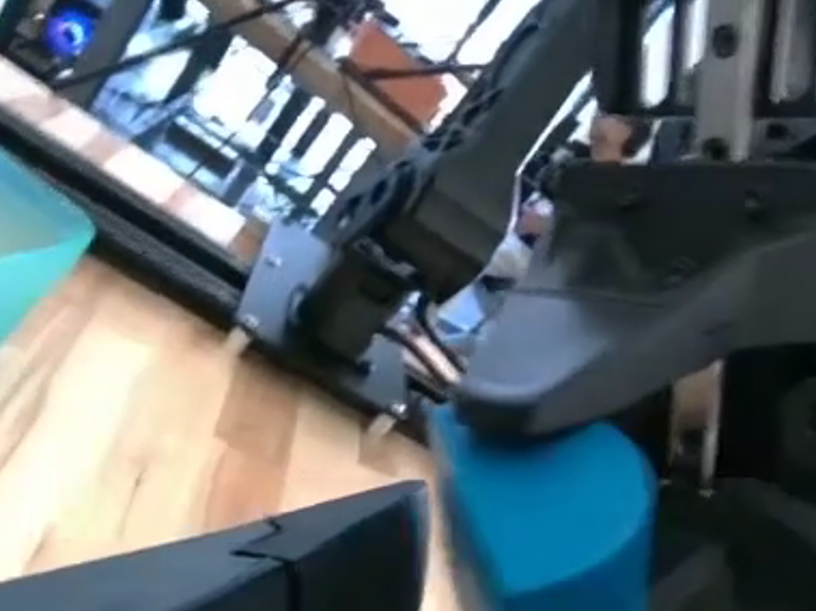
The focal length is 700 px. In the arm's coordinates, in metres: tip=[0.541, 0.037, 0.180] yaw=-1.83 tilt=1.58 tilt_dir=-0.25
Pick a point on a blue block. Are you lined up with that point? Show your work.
Blue block: at (550, 500)
Spot straight below the gripper: (575, 511)
Gap right in the picture ≈ -0.017 m
Gap up in the picture ≈ -0.033 m
Picture right, in the arm's axes = (cos(yaw), sin(yaw)) = (cos(-1.83), sin(-1.83)) = (-0.256, -0.967)
Picture up, in the arm's axes = (-sin(yaw), cos(yaw)) = (0.967, -0.256)
Move = gap right × picture right + gap up × picture up = -0.017 × (-0.256, -0.967) + (-0.033) × (0.967, -0.256) = (-0.028, 0.025) m
Target = tip + move = (0.541, 0.037) + (-0.028, 0.025) = (0.513, 0.062) m
Length of the move = √((-0.028)² + 0.025²) = 0.038 m
Lined up (within 0.02 m)? 0.038 ≥ 0.02, so no
